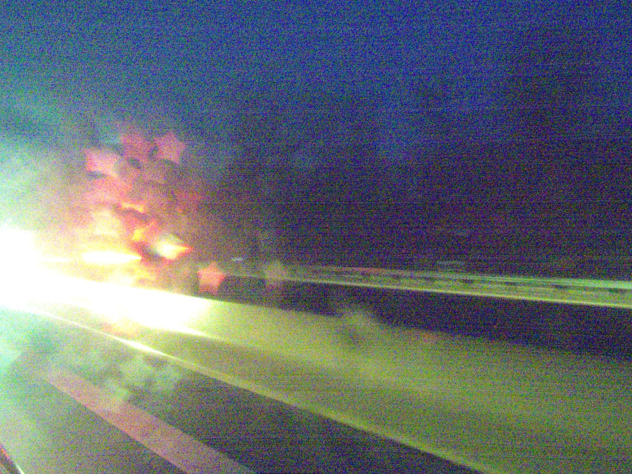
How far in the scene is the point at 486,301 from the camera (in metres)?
4.14

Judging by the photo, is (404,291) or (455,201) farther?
(455,201)

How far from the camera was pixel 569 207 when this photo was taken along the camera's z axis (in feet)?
79.1

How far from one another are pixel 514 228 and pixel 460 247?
44.6 ft

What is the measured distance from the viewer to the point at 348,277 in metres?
5.25

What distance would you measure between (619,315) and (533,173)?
20.1m

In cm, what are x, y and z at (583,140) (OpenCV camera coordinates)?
(1417, -500, 2197)

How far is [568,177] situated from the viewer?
23.9m

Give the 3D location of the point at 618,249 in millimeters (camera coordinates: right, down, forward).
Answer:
(26207, 1069, 36103)

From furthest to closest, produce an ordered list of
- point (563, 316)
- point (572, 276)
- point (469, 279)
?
point (469, 279)
point (572, 276)
point (563, 316)

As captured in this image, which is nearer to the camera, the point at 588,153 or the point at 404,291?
the point at 404,291

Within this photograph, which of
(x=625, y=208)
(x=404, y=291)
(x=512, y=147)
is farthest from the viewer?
(x=625, y=208)

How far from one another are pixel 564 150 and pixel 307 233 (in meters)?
20.0

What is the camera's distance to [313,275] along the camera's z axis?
5.87 meters

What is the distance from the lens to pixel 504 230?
27.0 metres

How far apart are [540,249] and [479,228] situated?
32.9 feet

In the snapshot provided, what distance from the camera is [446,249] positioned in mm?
41001

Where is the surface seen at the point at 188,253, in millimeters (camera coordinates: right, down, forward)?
(-17970, 2330, 54434)

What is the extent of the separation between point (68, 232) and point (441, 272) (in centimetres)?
7793

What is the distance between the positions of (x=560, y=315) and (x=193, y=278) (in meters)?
6.13

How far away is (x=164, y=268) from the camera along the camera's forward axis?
823cm

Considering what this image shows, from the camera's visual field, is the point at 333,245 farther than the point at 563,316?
Yes

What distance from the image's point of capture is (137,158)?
6505 centimetres
